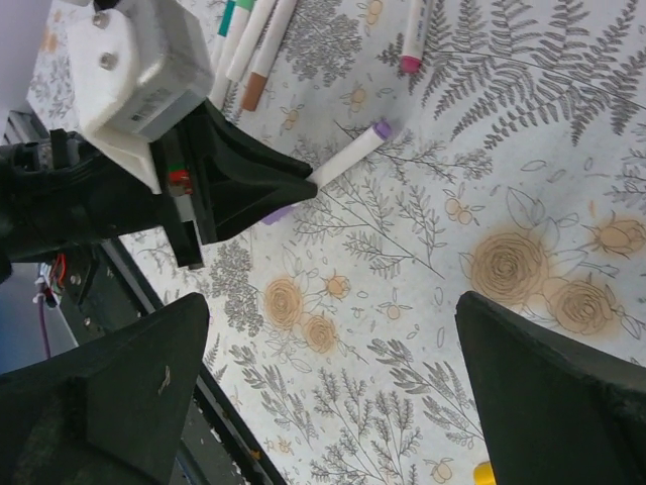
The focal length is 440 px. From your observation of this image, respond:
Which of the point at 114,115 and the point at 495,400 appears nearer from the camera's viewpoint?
the point at 495,400

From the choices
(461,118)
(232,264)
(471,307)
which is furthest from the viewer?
(232,264)

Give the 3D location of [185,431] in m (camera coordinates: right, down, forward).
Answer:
(-0.132, 0.181, 0.417)

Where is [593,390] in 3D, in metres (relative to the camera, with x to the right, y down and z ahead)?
(0.044, 0.024, 0.069)

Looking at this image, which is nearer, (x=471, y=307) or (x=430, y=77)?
(x=471, y=307)

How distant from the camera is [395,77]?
0.29 metres

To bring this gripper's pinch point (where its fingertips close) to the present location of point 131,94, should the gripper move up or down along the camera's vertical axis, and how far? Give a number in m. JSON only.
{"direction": "up", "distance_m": 0.071}

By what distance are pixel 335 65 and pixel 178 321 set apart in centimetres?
25.3

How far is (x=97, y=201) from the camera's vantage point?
0.22 metres

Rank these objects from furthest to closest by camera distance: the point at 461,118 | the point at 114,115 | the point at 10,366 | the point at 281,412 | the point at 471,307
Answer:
the point at 10,366, the point at 281,412, the point at 461,118, the point at 114,115, the point at 471,307

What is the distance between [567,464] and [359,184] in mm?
239

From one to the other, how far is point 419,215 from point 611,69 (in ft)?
0.41

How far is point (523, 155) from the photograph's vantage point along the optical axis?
0.24m

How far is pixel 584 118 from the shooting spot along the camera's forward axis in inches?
8.57

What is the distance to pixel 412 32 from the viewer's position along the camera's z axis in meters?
0.27

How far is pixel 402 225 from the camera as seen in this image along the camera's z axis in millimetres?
281

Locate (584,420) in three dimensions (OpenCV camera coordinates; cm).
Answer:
(4.4, 3.0, 7.1)

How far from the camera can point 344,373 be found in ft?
1.00

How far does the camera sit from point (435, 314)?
0.868ft

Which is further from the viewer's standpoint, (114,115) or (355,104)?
(355,104)

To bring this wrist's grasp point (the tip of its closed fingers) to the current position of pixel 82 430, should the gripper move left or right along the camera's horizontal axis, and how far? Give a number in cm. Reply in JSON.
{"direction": "left", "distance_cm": 4.5}

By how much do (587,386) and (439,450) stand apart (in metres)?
0.22

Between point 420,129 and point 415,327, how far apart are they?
0.409ft

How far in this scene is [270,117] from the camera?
0.36 metres

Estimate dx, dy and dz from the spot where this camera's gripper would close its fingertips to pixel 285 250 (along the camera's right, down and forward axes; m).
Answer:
(-0.032, -0.014, 0.194)

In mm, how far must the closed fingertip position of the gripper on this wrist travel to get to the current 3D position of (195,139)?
108

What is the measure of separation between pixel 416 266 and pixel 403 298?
0.074ft
